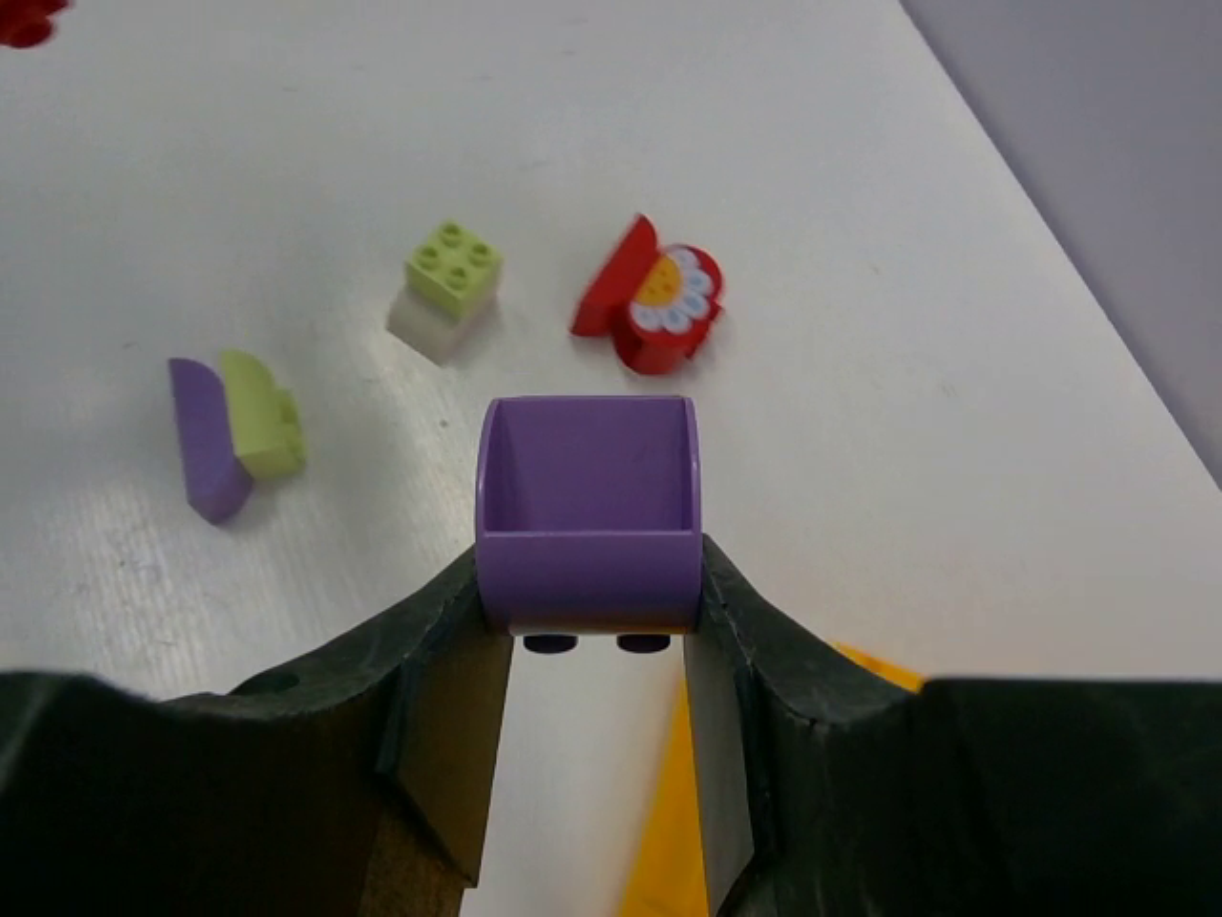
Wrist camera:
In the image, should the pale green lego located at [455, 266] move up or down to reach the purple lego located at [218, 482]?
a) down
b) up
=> a
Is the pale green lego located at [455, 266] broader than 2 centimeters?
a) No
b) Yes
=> b
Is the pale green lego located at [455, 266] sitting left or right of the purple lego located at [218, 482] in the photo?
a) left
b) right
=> b
